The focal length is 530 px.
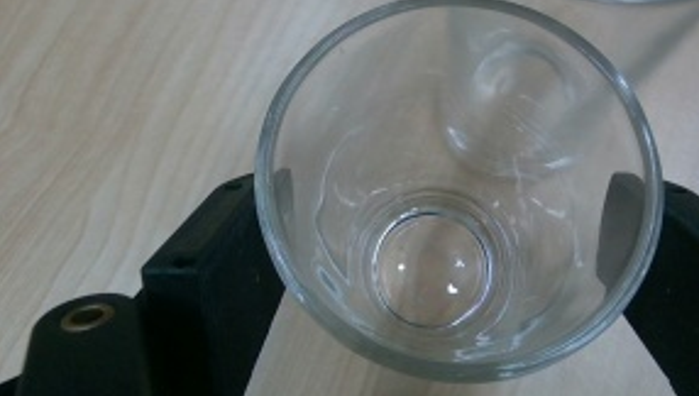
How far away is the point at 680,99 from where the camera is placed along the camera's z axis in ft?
0.624

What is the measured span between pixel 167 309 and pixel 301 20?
0.558 ft

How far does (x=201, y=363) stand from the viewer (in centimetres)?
7.6

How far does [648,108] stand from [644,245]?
0.465ft

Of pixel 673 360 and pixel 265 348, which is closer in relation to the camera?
pixel 673 360

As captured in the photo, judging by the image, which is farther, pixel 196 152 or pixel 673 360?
pixel 196 152

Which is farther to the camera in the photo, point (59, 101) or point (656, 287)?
point (59, 101)

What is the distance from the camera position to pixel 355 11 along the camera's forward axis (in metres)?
0.218

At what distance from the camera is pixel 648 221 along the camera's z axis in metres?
0.076

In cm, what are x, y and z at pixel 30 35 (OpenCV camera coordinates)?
(-13.1, -6.8, 23.1)

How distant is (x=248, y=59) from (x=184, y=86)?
0.027 m

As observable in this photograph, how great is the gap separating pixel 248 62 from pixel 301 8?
3.2 centimetres

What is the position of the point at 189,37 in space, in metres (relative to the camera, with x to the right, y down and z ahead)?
(-0.065, -0.065, 0.222)

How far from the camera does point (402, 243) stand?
182mm

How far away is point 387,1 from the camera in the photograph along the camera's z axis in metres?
0.218

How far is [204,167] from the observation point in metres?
0.206

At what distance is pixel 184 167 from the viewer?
207 millimetres

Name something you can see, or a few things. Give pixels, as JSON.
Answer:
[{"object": "clear glass", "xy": [460, 184]}]
